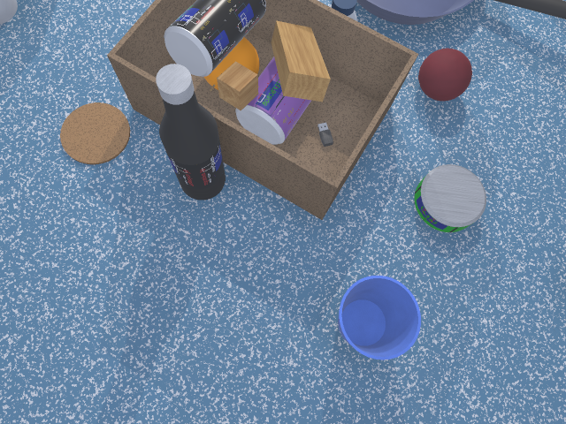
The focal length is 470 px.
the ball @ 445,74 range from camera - 62 centimeters
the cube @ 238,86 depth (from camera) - 54 centimeters
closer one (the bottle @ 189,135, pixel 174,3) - the bottle @ 189,135
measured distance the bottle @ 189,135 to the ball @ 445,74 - 36 centimeters
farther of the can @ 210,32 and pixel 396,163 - pixel 396,163
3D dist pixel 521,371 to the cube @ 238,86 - 48 centimeters
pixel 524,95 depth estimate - 69 centimeters
